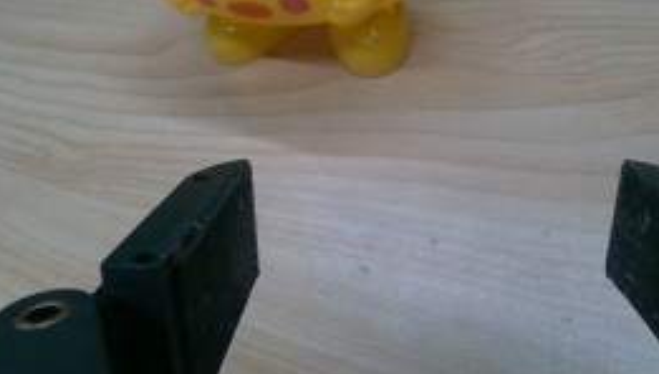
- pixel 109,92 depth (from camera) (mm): 245
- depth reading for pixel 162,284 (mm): 69
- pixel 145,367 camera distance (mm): 72
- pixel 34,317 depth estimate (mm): 69
